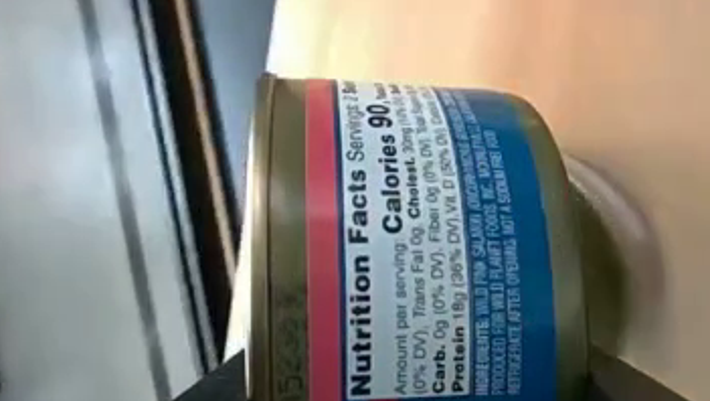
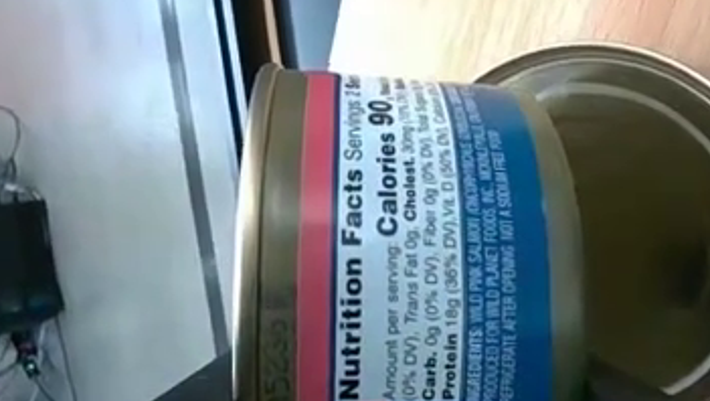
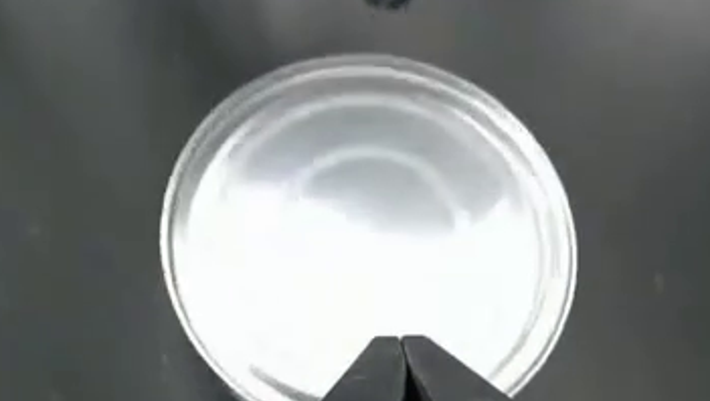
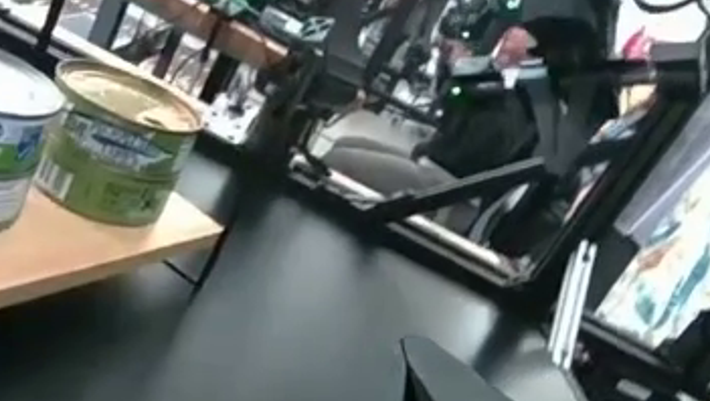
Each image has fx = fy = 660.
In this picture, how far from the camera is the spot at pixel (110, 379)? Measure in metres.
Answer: The spot at pixel (110, 379) sits about 0.322 metres away.
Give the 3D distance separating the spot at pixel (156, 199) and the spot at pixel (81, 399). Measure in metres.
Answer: Roughly 0.125 metres.
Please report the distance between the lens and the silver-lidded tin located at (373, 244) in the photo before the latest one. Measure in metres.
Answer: It's roughly 0.135 metres from the lens.
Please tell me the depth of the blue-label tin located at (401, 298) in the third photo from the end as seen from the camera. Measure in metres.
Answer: The depth is 0.080 metres.
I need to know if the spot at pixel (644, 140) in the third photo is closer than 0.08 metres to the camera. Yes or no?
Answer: No
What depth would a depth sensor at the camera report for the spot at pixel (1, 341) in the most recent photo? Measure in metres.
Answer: I'd estimate 0.308 metres.
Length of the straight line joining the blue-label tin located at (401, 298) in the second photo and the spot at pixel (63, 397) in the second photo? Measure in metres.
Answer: About 3.042 metres.
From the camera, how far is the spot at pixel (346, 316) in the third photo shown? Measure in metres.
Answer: 0.128 metres from the camera.
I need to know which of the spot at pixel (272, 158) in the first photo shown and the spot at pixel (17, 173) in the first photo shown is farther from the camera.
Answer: The spot at pixel (17, 173) in the first photo shown, I'd say.
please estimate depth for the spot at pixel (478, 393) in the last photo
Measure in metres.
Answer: The depth is 0.081 metres.
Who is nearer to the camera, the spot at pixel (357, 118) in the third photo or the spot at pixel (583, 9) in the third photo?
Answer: The closer one is the spot at pixel (357, 118) in the third photo.
